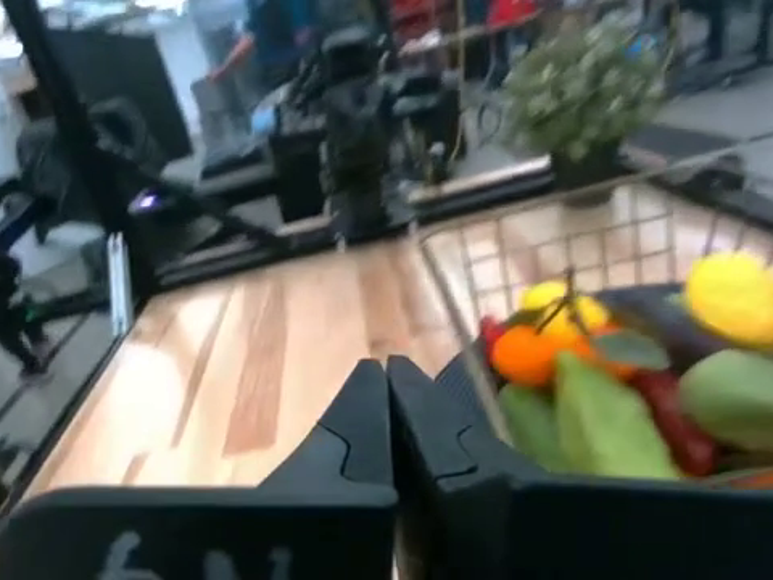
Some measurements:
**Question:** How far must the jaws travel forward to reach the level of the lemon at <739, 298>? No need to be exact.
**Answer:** Around 19 cm forward.

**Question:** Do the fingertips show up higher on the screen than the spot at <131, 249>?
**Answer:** No.

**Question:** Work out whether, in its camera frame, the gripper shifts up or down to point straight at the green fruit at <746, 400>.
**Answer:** Needs to go down.

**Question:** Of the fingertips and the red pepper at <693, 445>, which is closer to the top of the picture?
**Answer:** The fingertips are closer to the top edge than the red pepper at <693, 445>.

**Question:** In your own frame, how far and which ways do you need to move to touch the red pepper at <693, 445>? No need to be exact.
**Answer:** About 16 cm right, 10 cm down and 11 cm forward.

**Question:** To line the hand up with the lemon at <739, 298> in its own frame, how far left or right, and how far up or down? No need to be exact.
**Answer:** The sideways and vertical offset from the gripper's axis to the lemon at <739, 298> is 23 cm right and 5 cm down.

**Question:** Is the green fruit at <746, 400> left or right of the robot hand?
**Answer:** Easy: right.

